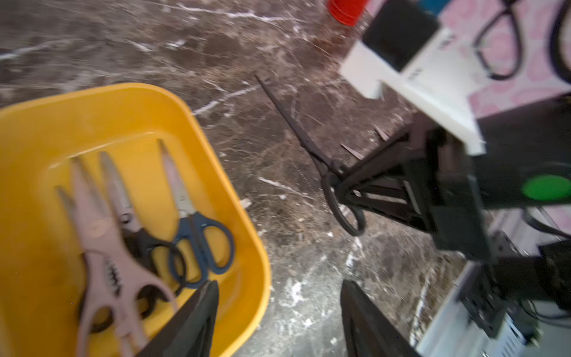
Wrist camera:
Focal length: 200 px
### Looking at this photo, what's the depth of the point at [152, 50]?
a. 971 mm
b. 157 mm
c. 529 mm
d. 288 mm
d

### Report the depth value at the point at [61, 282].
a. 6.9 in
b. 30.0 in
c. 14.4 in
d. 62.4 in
a

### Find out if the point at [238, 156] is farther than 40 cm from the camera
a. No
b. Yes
a

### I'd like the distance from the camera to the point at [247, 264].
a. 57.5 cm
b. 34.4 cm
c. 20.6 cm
c

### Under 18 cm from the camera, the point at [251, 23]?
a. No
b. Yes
a

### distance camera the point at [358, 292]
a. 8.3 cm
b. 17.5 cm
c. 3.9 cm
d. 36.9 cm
a

